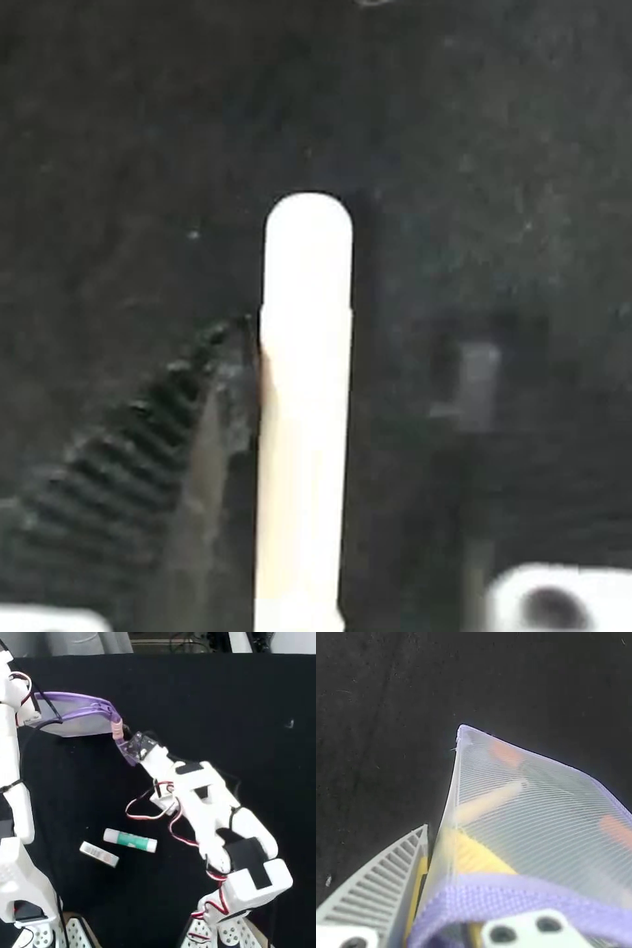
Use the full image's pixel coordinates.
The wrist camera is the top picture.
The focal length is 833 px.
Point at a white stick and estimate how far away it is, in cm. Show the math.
Position in the image: (303, 408)
Edge pixels: (257, 439), (344, 441)
Apparent size = sqrt((344 - 257)^2 + (441 - 439)^2) = 87 px
Physical size ≈ 1.3 cm
Distance from the camera = focal length * physical size / apparent size = 833 * 1.3 / 87 = 12.4 cm
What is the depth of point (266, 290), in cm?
12.6
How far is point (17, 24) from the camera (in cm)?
11.0
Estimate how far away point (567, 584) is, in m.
0.080
